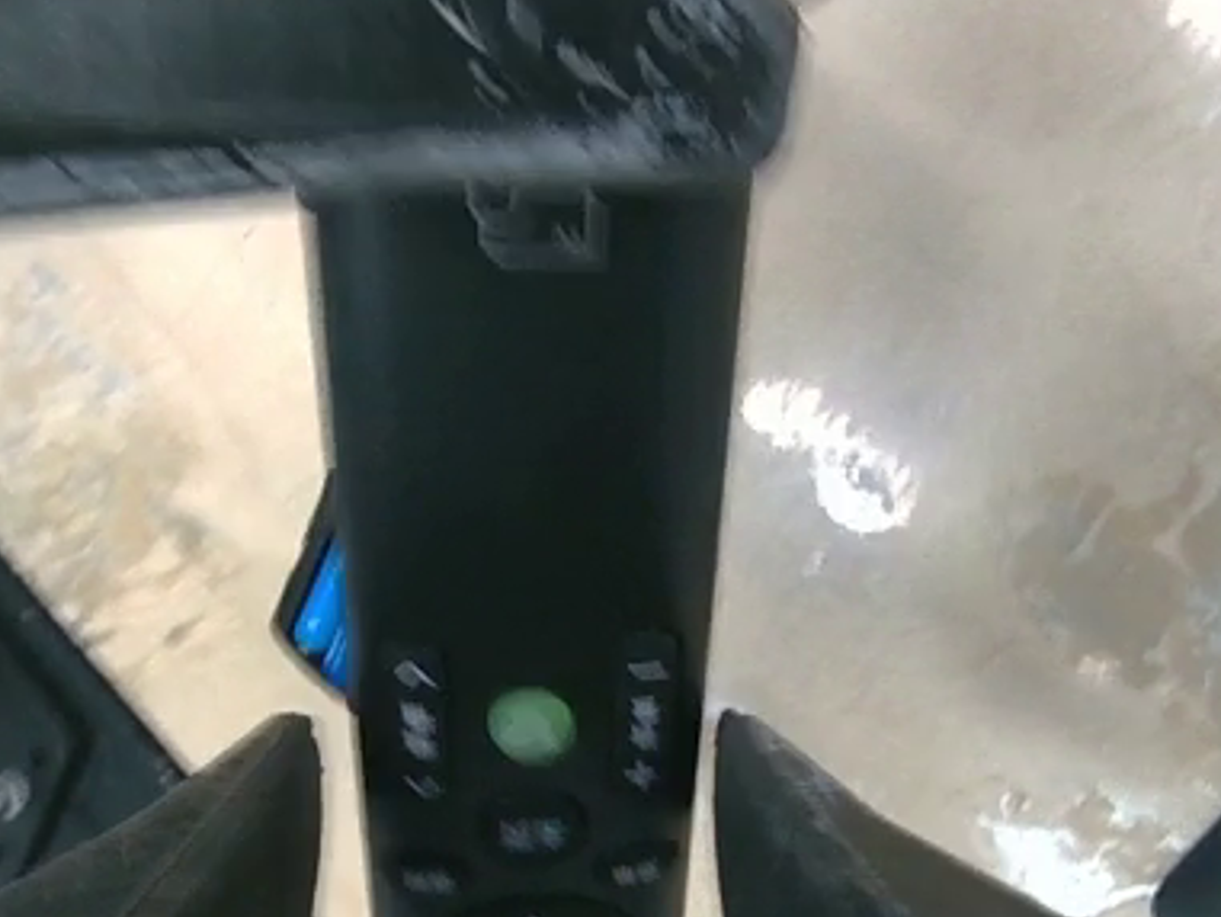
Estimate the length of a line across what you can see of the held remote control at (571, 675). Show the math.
Real size: about 3.7 cm
Edge pixels: (355, 677), (704, 674)
Apparent size = sqrt((704 - 355)^2 + (677 - 674)^2) = 349 px
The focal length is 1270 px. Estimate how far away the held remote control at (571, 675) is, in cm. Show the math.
Depth = focal length * real size / apparent size = 1270 * 3.7 / 349 = 13.5 cm
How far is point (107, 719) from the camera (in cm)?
35.1
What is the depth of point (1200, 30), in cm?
18.1
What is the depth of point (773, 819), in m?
0.113
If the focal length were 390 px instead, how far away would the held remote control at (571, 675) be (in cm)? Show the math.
Depth = focal length * real size / apparent size = 390 * 3.7 / 349 = 4.1 cm
